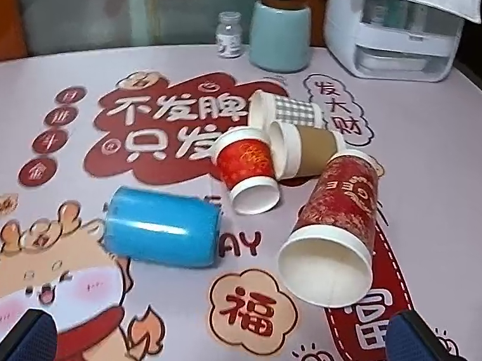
Ignore everything else; how wide is the blue cup at pixel (154, 227)?
(A) 6.7 centimeters
(B) 10.0 centimeters
Answer: A
How long is the small red cup at pixel (242, 158) at its longest point?
(A) 15.0 centimeters
(B) 4.5 centimeters
(C) 10.0 centimeters
(D) 6.7 centimeters
Answer: C
How wide do my fingers need to spread to hold the small red cup at pixel (242, 158)?
(A) 6.0 centimeters
(B) 11.8 centimeters
Answer: A
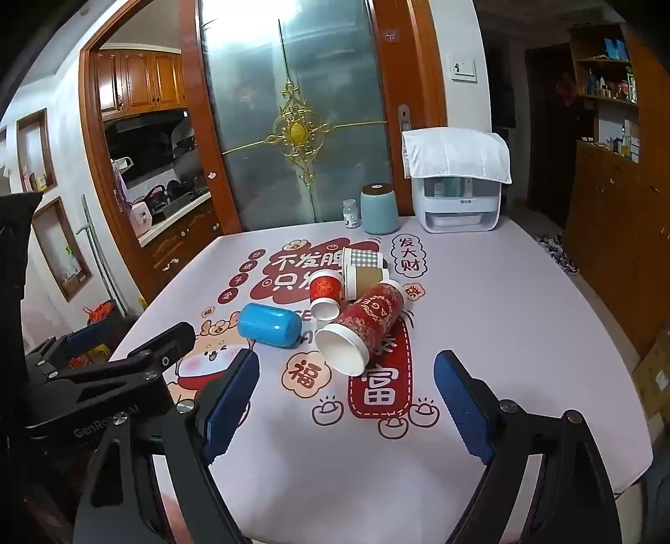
Ignore everything else; how wide is the tall red patterned paper cup at pixel (377, 312)?
(A) 14.7 centimeters
(B) 7.4 centimeters
(C) 1.9 centimeters
(D) 3.8 centimeters
Answer: B
How long is the tall red patterned paper cup at pixel (377, 312) at its longest point?
(A) 165.5 centimeters
(B) 35.8 centimeters
(C) 77.0 centimeters
(D) 16.7 centimeters
Answer: D
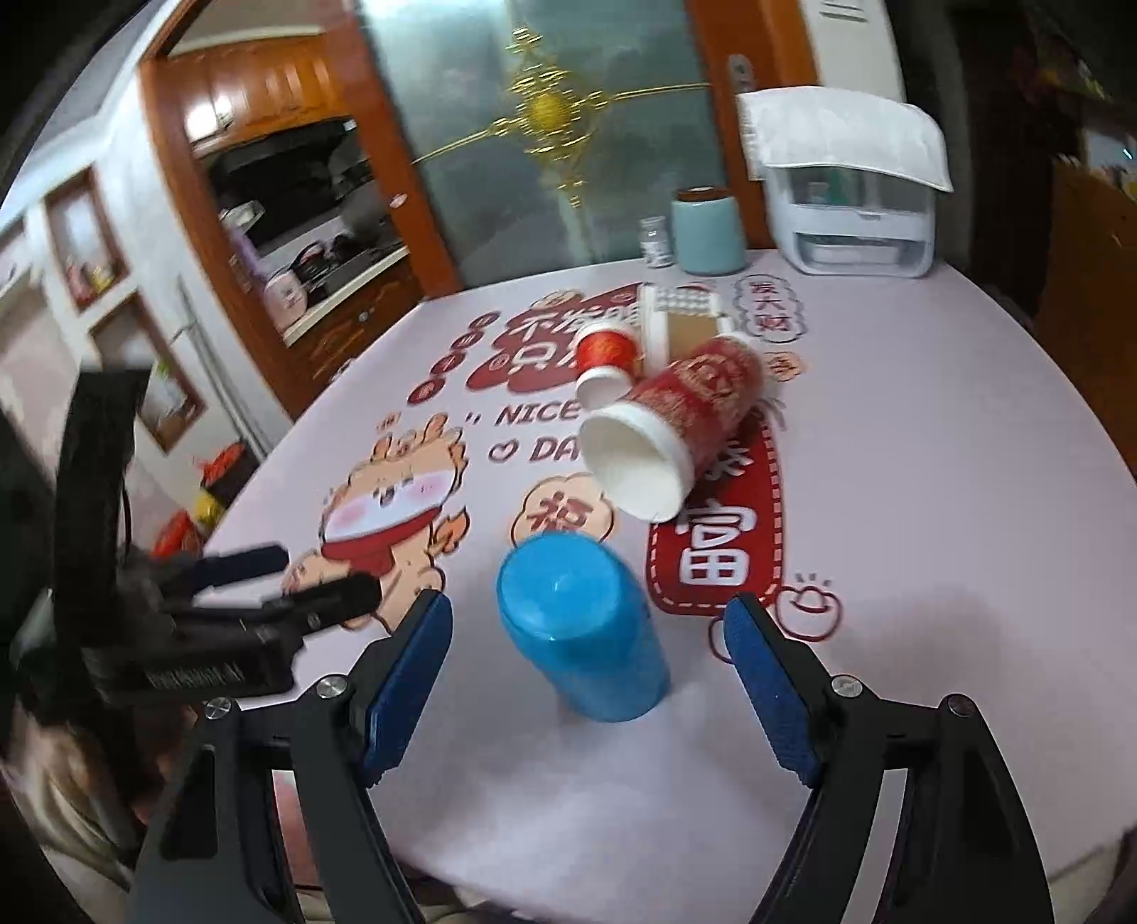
Ignore everything else; how wide is the tall red paper cup at pixel (669, 415)?
(A) 12.4 centimeters
(B) 7.2 centimeters
Answer: B
